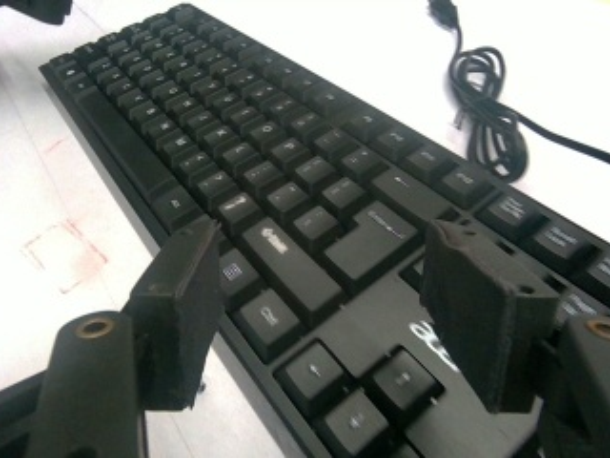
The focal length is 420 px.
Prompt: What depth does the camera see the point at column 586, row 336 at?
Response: 6.4 centimeters

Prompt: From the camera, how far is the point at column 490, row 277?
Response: 7.5 centimeters

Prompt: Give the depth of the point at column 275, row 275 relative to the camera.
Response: 15.2 centimeters

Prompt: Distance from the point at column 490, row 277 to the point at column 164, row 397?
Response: 6.2 centimeters

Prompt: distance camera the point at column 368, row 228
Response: 16.1 centimeters

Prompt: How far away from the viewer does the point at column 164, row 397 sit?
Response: 7.2 centimeters

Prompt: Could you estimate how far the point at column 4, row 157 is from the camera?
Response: 24.4 centimeters

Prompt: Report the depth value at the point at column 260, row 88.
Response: 23.6 centimeters

